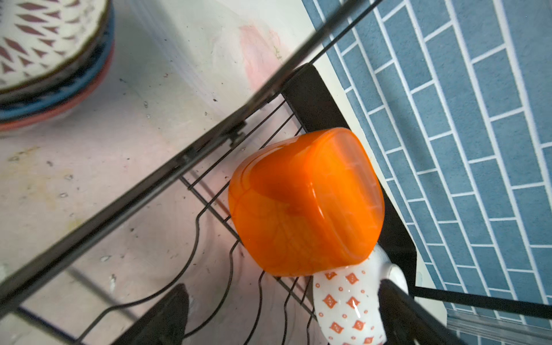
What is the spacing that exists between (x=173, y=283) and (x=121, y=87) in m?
0.14

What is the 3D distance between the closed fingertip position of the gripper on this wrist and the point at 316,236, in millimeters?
39

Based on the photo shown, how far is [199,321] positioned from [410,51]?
45.7cm

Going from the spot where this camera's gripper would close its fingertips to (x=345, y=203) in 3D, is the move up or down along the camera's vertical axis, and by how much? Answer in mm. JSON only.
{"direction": "up", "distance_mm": 36}

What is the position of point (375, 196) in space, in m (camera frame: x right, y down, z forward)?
(0.074, 0.011, 0.153)

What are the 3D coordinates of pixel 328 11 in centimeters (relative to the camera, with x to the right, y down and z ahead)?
(9.2, -30.5, 37.4)

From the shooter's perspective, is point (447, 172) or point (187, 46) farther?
point (447, 172)

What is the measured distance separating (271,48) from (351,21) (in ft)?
0.64

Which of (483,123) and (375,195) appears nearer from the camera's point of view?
(375,195)

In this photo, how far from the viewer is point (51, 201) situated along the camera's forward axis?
0.11 meters

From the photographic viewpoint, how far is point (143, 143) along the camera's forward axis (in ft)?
0.49

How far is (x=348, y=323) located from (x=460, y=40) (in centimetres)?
40.1

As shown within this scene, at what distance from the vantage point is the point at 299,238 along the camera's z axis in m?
0.13

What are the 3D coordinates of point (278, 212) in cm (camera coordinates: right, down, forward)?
(-0.1, 2.0, 12.8)

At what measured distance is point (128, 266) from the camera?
12.9 cm

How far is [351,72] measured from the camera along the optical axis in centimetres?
40.1

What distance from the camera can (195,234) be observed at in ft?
0.52

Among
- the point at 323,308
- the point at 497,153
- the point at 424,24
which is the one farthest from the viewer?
the point at 497,153

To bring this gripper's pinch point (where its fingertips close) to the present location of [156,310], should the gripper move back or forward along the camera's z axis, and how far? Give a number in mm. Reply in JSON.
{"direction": "back", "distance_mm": 20}

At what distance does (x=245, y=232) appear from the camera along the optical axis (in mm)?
151

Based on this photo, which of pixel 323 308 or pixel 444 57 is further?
pixel 444 57

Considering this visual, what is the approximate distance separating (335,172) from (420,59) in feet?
1.13

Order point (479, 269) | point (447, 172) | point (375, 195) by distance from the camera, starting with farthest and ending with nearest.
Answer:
1. point (479, 269)
2. point (447, 172)
3. point (375, 195)

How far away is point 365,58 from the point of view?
0.38 meters

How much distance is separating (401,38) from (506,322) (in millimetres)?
652

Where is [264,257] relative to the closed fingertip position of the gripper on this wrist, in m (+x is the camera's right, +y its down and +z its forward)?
(-0.012, 0.006, 0.060)

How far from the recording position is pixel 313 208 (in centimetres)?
11.3
